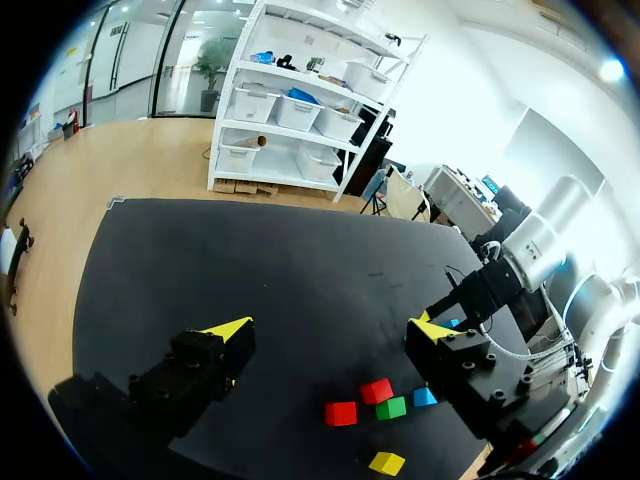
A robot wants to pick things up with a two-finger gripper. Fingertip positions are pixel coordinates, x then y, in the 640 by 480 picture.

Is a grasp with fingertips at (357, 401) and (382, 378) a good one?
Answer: Yes

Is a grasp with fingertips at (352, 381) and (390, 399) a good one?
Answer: No

